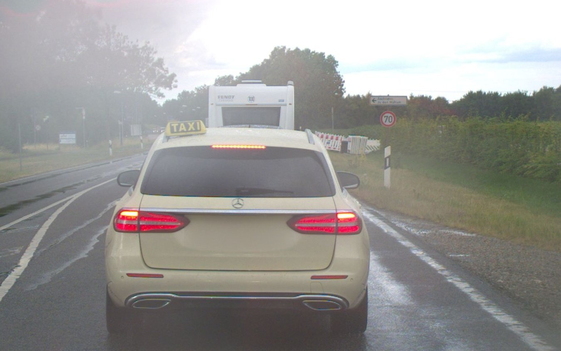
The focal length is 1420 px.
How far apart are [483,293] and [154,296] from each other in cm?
466

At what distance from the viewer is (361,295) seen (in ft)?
29.8

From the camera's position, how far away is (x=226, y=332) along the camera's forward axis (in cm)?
904

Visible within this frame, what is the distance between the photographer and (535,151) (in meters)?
40.3

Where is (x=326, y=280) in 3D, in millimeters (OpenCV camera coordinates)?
(290, 656, 9020)

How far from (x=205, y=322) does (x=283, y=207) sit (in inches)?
34.6

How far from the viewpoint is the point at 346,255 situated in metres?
9.07

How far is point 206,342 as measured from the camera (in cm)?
909

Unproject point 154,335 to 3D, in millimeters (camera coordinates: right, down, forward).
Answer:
(-794, 1006, 9016)

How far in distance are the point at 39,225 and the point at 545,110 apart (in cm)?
2225

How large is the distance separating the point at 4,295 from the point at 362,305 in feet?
14.7

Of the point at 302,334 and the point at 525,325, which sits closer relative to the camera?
the point at 302,334

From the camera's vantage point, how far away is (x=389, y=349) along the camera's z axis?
9626 millimetres

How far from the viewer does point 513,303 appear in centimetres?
1220

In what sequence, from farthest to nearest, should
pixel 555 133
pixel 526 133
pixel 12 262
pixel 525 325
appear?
pixel 526 133 → pixel 555 133 → pixel 12 262 → pixel 525 325

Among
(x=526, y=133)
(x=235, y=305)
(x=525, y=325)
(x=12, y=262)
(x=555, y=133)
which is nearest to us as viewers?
(x=235, y=305)

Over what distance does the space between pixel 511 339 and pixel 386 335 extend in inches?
45.9

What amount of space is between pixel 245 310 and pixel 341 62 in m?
44.5

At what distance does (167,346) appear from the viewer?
29.7 ft

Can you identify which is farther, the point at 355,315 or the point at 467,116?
the point at 467,116

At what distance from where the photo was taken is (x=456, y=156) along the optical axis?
54.6 meters

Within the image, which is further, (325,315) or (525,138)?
(525,138)

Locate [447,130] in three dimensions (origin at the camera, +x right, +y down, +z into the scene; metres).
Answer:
(7.05, -1.90, 60.29)
